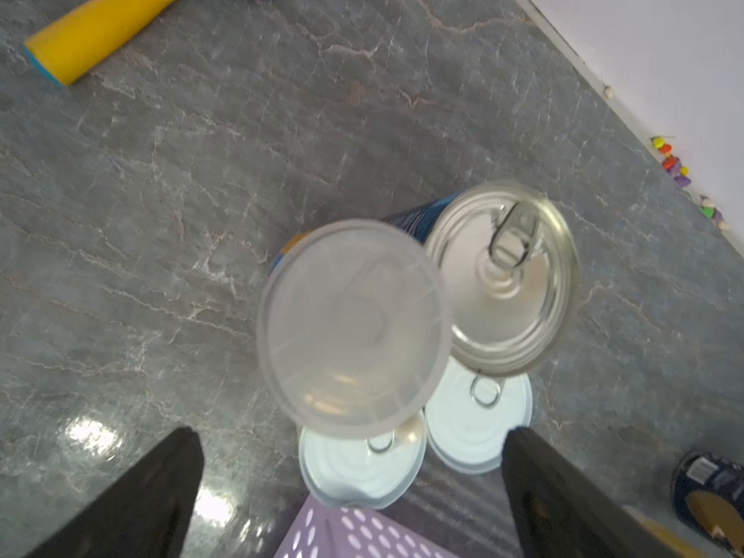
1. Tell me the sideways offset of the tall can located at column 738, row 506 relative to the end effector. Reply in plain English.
That's 0.334m to the right.
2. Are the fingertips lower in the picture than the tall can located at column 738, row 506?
No.
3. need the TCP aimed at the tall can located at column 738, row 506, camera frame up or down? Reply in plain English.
The gripper should go down.
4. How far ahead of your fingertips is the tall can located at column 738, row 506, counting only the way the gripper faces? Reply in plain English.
It's 0.100m.
